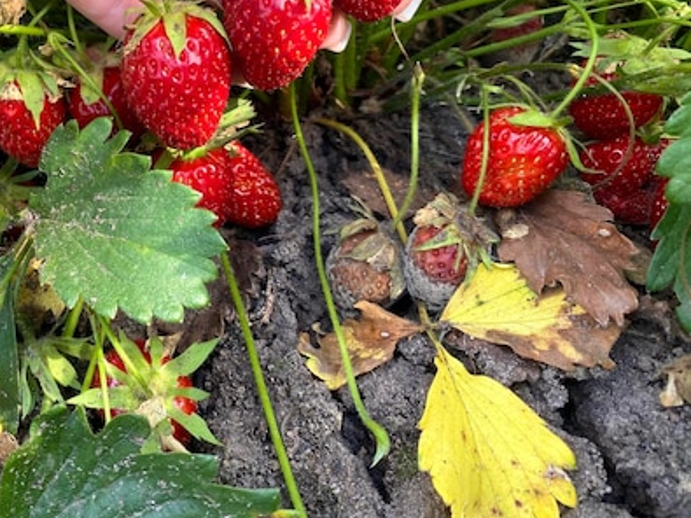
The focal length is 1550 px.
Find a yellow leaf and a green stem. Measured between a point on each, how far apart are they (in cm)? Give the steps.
Yellow leaf: at (529, 319), depth ≈ 39.1 cm
Green stem: at (329, 294), depth ≈ 40.3 cm
Gap in the image plane ≈ 4.9 cm
Depth gap = 40.3 - 39.1 = 1.2 cm
Distance = sqrt(gap in the image plane^2 + depth gap^2) = sqrt(4.9^2 + 1.2^2) = 5.0 cm
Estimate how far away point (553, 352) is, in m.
0.386
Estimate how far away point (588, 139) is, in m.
0.418
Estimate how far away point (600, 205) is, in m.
0.406
